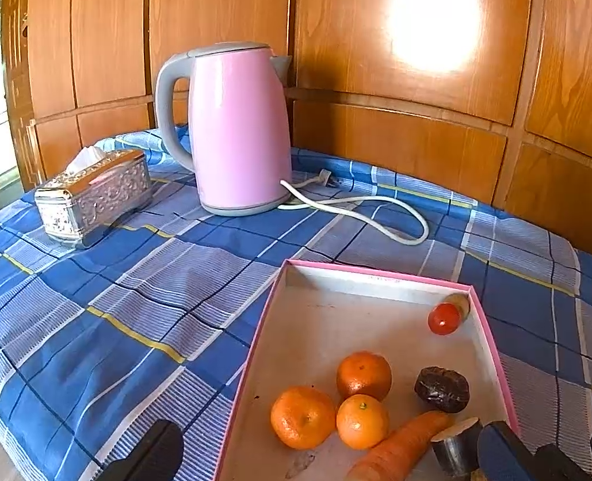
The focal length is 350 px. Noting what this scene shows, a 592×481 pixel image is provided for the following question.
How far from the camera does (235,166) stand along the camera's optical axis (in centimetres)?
47.8

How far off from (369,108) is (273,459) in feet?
1.754

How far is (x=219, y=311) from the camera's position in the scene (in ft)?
1.070

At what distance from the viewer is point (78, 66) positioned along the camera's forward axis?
836 mm

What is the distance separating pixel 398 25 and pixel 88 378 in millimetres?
609

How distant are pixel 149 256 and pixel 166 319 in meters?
0.137

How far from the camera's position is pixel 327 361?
10.62 inches

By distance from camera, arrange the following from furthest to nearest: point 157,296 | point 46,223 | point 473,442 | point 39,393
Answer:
point 46,223 → point 157,296 → point 39,393 → point 473,442

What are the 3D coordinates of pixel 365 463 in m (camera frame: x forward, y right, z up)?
(0.165, 0.037, -0.122)

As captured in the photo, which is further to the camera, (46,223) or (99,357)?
(46,223)

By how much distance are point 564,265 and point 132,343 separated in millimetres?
535

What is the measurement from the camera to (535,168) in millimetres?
464

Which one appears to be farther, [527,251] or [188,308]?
[527,251]

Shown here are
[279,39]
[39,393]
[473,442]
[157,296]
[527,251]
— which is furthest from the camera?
[279,39]

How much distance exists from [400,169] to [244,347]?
0.425 meters

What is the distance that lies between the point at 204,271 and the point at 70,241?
260 mm

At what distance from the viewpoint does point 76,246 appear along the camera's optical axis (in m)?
0.461

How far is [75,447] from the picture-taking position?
0.191 m

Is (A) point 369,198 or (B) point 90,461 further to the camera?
(A) point 369,198

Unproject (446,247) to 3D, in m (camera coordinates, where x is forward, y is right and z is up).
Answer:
(0.432, 0.194, -0.004)

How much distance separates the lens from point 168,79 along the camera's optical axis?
1.507 feet

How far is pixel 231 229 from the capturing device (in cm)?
46.9

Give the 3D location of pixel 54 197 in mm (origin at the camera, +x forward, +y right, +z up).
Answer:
(436, -356, 85)
